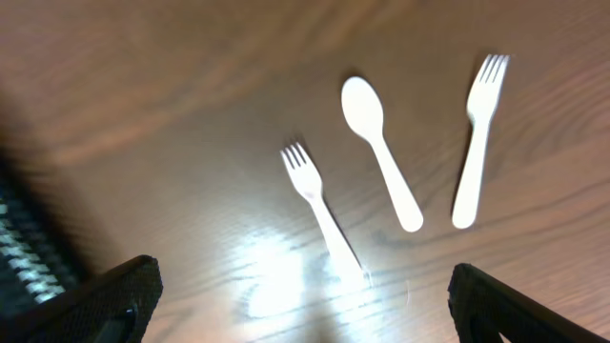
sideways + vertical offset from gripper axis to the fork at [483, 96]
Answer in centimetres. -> right 16 cm, up 2 cm
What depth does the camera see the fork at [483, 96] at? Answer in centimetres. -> approximately 28 cm
